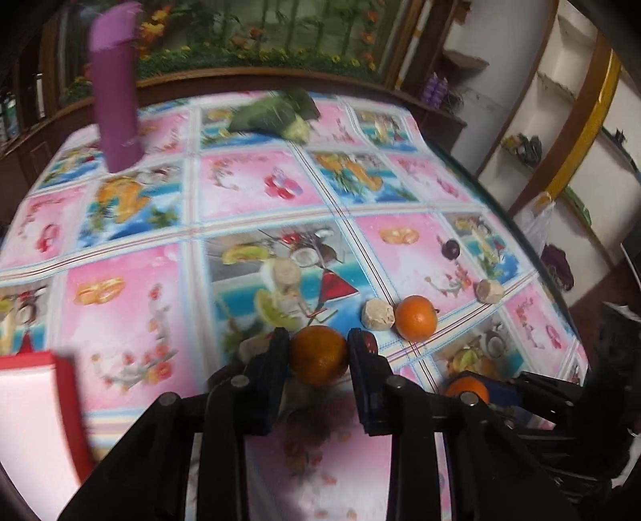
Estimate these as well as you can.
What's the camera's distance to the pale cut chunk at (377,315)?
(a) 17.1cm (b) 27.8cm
(a) 17.1cm

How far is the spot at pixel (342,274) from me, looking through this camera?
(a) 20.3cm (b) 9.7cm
(a) 20.3cm

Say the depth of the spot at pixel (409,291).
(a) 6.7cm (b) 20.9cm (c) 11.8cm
(b) 20.9cm

